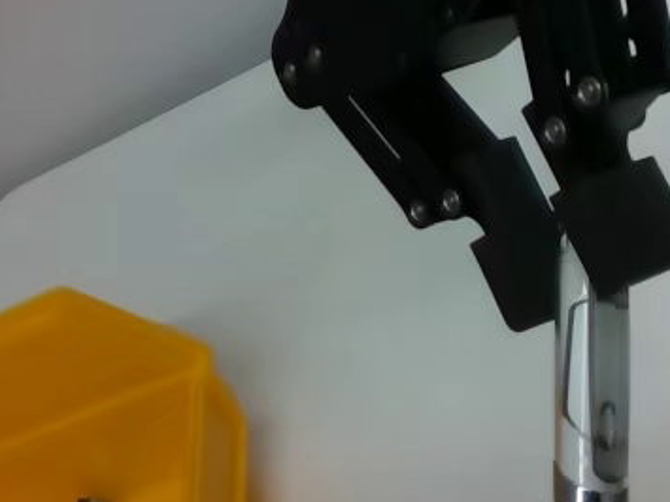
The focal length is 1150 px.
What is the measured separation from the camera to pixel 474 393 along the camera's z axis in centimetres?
49.2

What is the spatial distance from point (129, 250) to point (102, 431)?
0.197 m

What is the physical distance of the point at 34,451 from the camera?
0.520 meters

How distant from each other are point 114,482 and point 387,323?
5.75 inches

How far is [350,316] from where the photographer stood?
56.0 centimetres

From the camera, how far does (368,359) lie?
1.752 feet

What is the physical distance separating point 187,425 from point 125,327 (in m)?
0.048

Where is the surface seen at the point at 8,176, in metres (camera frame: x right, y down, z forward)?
(-0.239, -0.054, 0.831)

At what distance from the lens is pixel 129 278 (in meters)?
0.671

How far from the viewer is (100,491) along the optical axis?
54.0 cm

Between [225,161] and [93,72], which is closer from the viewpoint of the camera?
[225,161]

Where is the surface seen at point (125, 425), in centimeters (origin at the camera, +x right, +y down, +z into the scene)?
(-9.2, 7.7, 50.9)

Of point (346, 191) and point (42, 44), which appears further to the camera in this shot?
point (42, 44)

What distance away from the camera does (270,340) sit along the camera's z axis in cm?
57.5

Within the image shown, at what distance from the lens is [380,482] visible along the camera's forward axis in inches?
19.08

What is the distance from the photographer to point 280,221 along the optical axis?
0.638 meters

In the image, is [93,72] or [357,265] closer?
[357,265]

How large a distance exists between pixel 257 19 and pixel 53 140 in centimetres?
17.3

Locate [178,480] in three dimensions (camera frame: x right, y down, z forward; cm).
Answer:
(-7.2, 10.5, 53.4)

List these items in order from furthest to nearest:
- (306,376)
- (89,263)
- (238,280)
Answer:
(89,263)
(238,280)
(306,376)

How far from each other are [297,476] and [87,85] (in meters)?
0.388

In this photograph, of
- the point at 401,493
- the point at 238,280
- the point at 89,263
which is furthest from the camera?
the point at 89,263

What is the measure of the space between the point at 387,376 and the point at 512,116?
0.542ft
